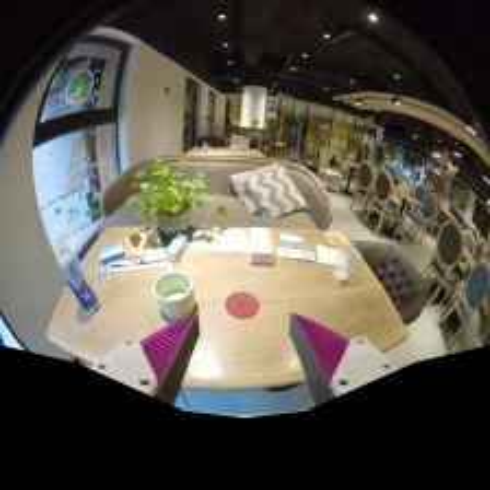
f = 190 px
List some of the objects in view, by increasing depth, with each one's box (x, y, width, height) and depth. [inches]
light green cup: [153, 271, 42, 51]; 19.2 in
red round coaster: [225, 293, 33, 26]; 19.5 in
clear glass cup: [332, 245, 31, 37]; 21.5 in
blue and white box: [101, 243, 24, 22]; 22.7 in
green potted plant: [125, 158, 87, 80]; 23.8 in
gray zigzag pillow: [245, 166, 66, 53]; 55.5 in
gray sofa: [101, 158, 231, 72]; 62.0 in
round back chair: [374, 171, 20, 32]; 79.2 in
round back chair: [359, 162, 15, 28]; 97.0 in

